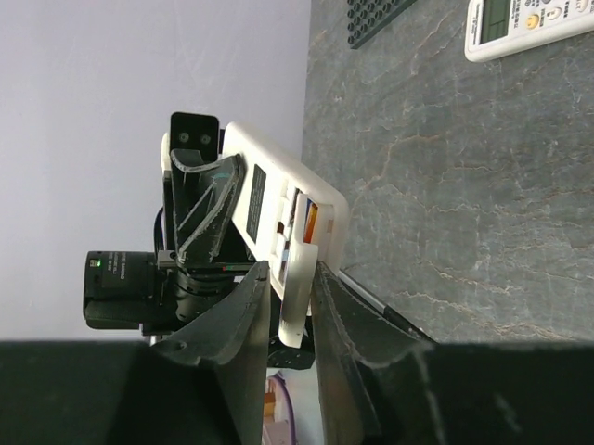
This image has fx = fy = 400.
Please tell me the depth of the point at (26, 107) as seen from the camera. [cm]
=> 58.8 cm
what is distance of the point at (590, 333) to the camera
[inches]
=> 9.2 in
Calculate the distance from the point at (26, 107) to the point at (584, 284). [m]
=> 0.703 m
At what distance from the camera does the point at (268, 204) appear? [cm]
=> 17.9 cm
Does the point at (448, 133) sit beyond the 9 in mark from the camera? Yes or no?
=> yes
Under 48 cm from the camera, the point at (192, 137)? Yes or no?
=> yes
